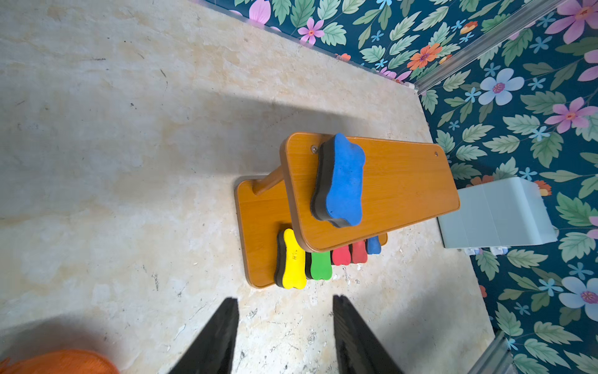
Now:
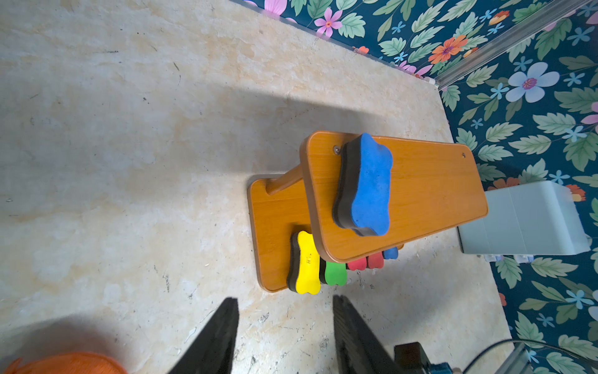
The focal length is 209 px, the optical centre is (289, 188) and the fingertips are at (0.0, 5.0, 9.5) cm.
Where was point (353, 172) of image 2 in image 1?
[328, 169]
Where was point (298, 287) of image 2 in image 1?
[285, 283]
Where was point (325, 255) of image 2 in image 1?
[305, 245]
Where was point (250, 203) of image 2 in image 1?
[238, 203]
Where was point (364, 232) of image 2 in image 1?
[339, 224]
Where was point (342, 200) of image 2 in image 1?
[318, 194]
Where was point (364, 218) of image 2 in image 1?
[338, 209]
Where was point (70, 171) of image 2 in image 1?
[58, 175]
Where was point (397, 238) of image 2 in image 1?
[372, 229]
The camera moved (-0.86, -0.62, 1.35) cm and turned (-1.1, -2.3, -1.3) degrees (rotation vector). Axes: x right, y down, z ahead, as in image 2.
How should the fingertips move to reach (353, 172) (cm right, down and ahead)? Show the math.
In image 1: (328, 169)
Lens distortion: small
Corrected for the turn = (328, 169) rotated by (1.1, 2.3, 1.3) degrees = (337, 166)
Shift in x = 337 - 353 = -16 px
Pixels from centre = 337 - 289 = 48 px
Depth = (focal length * move right - pixels from centre * move ahead) / shift = (209 * (-0.86) - 48 * 1.35) / (-16) = (-179.74 - 64.8) / (-16) = -244.54 / (-16) = 15.3 cm
Right of the camera = (x - centre x) * depth / focal length = (353 - 289) * 15.3 / 209 = 4.7 cm
Down from the camera = (y - centre y) * depth / focal length = (172 - 188) * 15.3 / 209 = -1.2 cm
Offset = (right, down, depth) - fingertips = (4.7, -1.2, 15.3) - (0.0, 5.0, 9.5) = (4.7, -6.2, 5.8) cm
Would the fingertips close on that exact spot? no
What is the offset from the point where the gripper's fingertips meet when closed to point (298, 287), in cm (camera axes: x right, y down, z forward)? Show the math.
In image 1: (285, 283)
Lens distortion: small
Corrected for the turn = (285, 283) rotated by (1.1, 2.3, 1.3) degrees = (291, 278)
Shift in y = 278 - 287 = -9 px, too small to triangulate
Estimated depth ≈ 25.4 cm
Right of the camera ≈ 1.1 cm
Down from the camera ≈ 11.3 cm
Offset = (right, down, depth) - fingertips = (1.1, 11.3, 25.4) - (0.0, 5.0, 9.5) = (1.1, 6.3, 15.9) cm
Would the fingertips close on that exact spot? no
